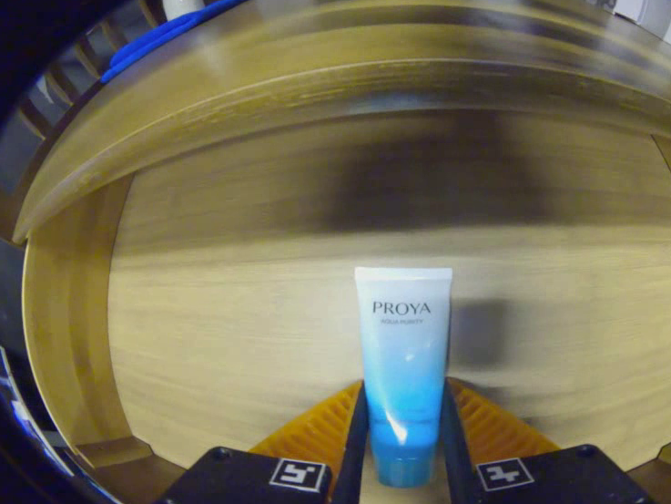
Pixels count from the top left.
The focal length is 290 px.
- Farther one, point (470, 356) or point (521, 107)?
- point (521, 107)
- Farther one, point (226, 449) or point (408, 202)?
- point (408, 202)
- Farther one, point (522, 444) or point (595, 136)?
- point (595, 136)
